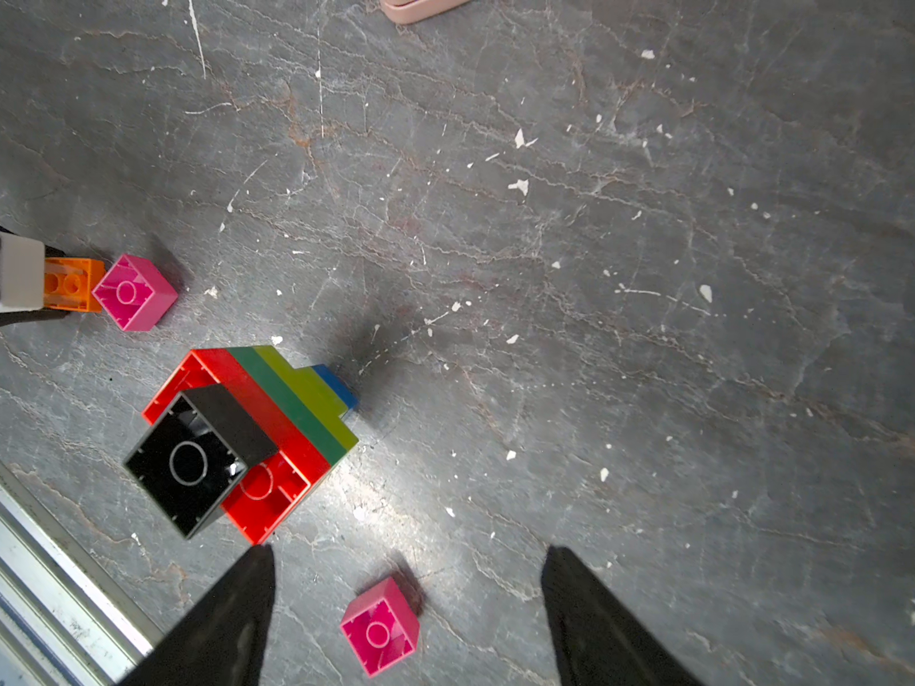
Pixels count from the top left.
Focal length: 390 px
My fingers reach the pink brick located at <379, 625> once I move 0.021 meters left, 0.139 meters down and 0.064 meters forward.
From the fingertips, the distance to the red block located at <280, 482> comes to 0.063 meters.
